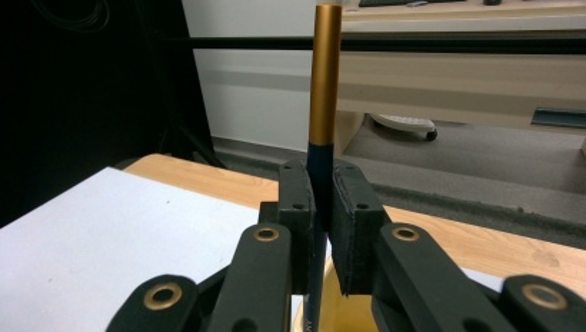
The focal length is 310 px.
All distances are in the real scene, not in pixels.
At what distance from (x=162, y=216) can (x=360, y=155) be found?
1430 millimetres

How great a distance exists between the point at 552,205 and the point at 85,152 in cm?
192.3

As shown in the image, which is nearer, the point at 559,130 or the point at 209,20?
the point at 559,130

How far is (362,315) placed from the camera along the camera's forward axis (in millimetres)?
243

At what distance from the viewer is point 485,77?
114.0 centimetres

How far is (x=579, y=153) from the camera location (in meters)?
1.574

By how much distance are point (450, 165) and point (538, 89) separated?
57.5 cm

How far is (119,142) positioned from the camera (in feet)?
4.419

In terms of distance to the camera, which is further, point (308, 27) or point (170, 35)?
point (170, 35)

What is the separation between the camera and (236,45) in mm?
1163

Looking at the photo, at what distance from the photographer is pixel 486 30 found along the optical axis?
2.992ft

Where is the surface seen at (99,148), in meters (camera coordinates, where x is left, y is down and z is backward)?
(0.806, -0.074, -1.276)

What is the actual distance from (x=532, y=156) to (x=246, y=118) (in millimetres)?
1505

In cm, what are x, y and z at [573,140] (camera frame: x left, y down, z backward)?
(-151.3, -13.5, -167.9)

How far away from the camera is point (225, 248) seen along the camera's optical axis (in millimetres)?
388

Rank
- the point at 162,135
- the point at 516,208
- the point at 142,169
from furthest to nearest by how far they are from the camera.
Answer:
1. the point at 162,135
2. the point at 516,208
3. the point at 142,169

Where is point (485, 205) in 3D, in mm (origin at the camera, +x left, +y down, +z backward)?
(-820, 168, -1327)

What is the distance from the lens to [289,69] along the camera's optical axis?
1454 millimetres

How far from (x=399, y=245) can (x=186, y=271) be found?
0.348 m

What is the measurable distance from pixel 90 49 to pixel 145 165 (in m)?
0.841

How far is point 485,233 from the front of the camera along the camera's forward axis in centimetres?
39.5

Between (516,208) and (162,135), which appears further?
(162,135)

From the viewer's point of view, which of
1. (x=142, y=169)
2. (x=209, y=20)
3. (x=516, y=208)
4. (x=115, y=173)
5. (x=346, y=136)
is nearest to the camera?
(x=115, y=173)
